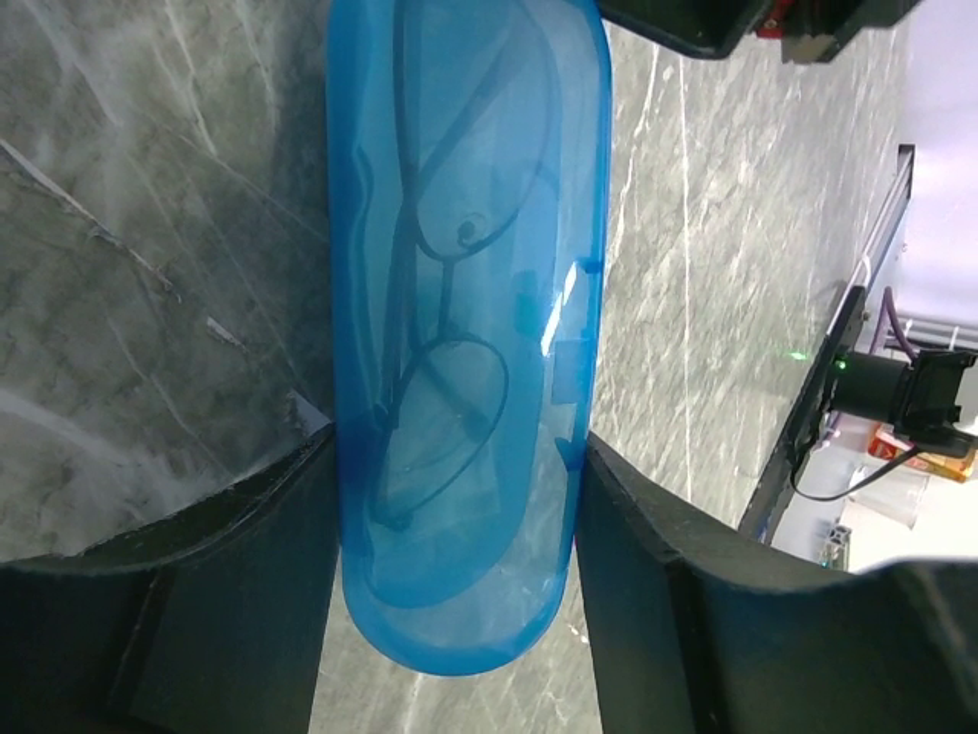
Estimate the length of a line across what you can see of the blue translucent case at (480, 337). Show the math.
True size ~ 5.5 cm
Endpoints: (335, 337), (596, 337)
Size in the image = 596 - 335 = 261 px
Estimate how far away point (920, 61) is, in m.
0.582
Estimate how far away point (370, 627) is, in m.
0.143
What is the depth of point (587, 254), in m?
0.123
